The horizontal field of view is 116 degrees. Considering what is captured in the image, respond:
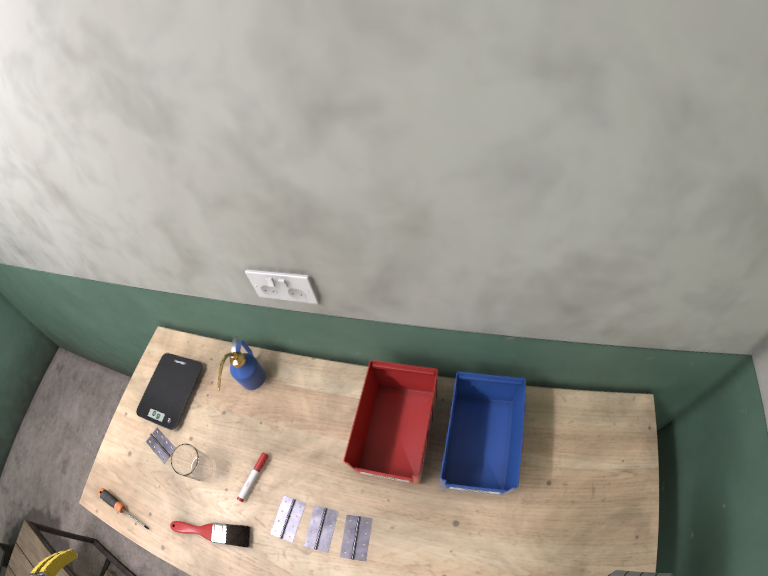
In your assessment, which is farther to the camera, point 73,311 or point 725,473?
point 73,311

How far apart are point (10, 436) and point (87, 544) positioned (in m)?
1.245

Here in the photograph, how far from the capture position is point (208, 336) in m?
1.088

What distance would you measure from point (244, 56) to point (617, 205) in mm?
519

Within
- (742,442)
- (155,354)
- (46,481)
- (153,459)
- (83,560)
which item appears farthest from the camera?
(46,481)

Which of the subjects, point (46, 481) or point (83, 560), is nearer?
point (83, 560)

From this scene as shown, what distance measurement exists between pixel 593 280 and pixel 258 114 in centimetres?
56.6

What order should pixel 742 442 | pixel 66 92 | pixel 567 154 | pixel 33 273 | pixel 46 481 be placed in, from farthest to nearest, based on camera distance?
pixel 46 481 → pixel 33 273 → pixel 742 442 → pixel 66 92 → pixel 567 154

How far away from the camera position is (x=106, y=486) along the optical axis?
0.773 metres

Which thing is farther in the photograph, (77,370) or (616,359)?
(77,370)

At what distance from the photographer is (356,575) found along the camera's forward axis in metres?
0.635

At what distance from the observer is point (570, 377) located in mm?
813

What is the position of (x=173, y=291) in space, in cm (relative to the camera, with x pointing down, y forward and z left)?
(0.9, 91.6, 56.5)

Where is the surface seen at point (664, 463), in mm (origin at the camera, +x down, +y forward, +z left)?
(560, 893, -895)

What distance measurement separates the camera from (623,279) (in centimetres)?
53.9

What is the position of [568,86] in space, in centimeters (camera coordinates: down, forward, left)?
(-21.9, 34.0, -20.0)

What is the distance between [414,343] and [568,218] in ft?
1.489

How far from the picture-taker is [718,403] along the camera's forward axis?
69.1 centimetres

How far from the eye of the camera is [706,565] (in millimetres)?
511

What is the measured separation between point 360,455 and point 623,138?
30.64 inches

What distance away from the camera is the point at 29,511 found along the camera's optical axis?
4.672 feet

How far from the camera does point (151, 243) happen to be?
758mm

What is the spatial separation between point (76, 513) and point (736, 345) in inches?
119.13
